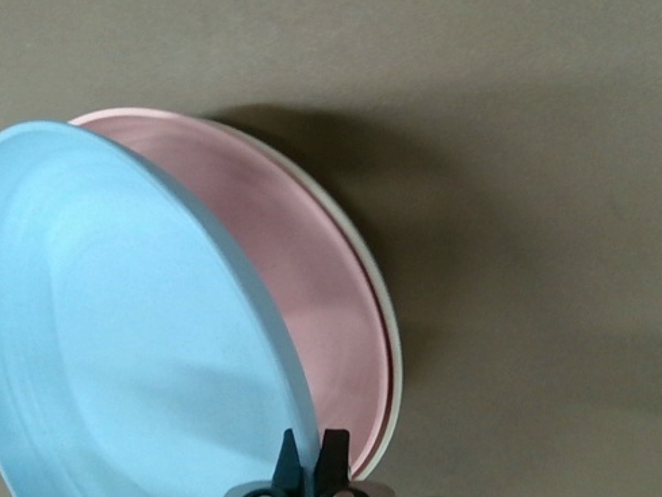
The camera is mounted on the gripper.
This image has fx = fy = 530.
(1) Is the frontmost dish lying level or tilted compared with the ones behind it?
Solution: Tilted
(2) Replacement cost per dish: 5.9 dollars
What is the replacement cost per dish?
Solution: 5.9 dollars
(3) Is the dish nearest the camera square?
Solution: No, the dish nearest the camera is round.
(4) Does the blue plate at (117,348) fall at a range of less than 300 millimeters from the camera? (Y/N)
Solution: Y.
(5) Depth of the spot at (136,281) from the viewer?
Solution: In this image, the depth of the spot at (136,281) is roughly 180 millimeters.
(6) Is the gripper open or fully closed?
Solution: The gripper is slightly open, with its jaws on either side of a plate's rim.
